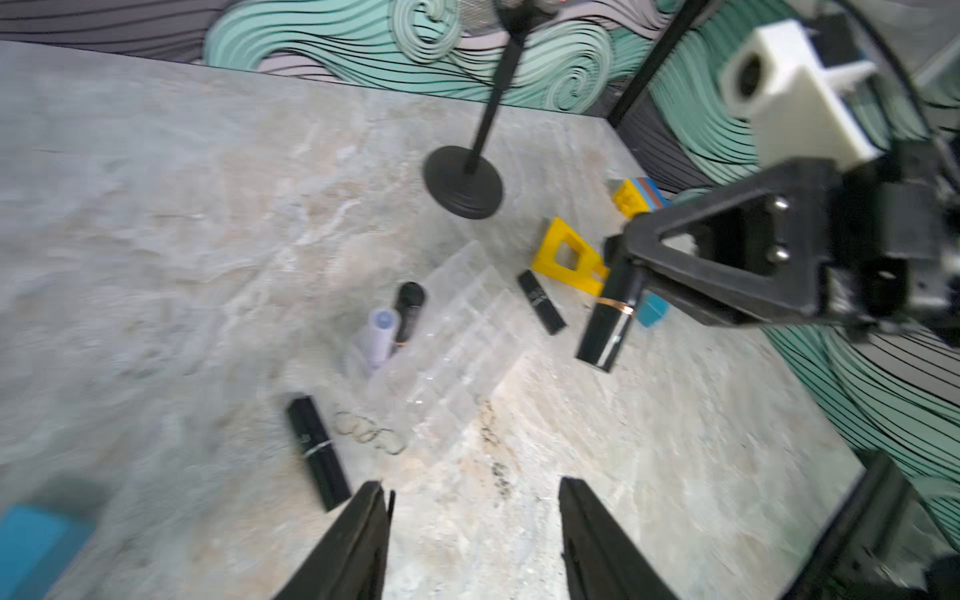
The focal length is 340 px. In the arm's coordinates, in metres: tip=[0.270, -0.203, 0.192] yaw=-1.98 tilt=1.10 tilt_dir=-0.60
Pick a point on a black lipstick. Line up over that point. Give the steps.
Black lipstick: at (410, 311)
Going straight down, the gripper lands at: (385, 529)
Offset right in the image ~ -0.011 m, ignoring height (the point only appears right of the landing spot because of the viewpoint)
Offset up in the image ~ 0.112 m
Image right, in the arm's axes = (cos(yaw), sin(yaw)) = (cos(-1.98), sin(-1.98)) = (-0.398, -0.917)
Image up, in the arm's axes = (-sin(yaw), cos(yaw)) = (0.917, -0.398)
Move = offset right * image right + offset up * image up = -0.011 * (-0.398, -0.917) + 0.112 * (0.917, -0.398) = (0.107, -0.034) m
New position = tip + move = (0.270, -0.203) + (0.107, -0.034) = (0.377, -0.237) m
Length of the move = sqrt(0.107**2 + (-0.034)**2) = 0.112 m
Already lined up (within 0.02 m)? 0.112 >= 0.02, so no
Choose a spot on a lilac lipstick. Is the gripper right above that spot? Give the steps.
Lilac lipstick: at (379, 338)
Going straight down, the gripper lands at: (385, 529)
Offset right in the image ~ -0.029 m
Offset up in the image ~ 0.090 m
Image right, in the arm's axes = (cos(yaw), sin(yaw)) = (cos(-1.98), sin(-1.98)) = (-0.398, -0.917)
Image up, in the arm's axes = (-sin(yaw), cos(yaw)) = (0.917, -0.398)
Move = offset right * image right + offset up * image up = -0.029 * (-0.398, -0.917) + 0.090 * (0.917, -0.398) = (0.094, -0.009) m
New position = tip + move = (0.270, -0.203) + (0.094, -0.009) = (0.364, -0.212) m
Length of the move = sqrt(0.094**2 + (-0.009)**2) = 0.094 m
Lined up (within 0.02 m)? 0.094 >= 0.02, so no
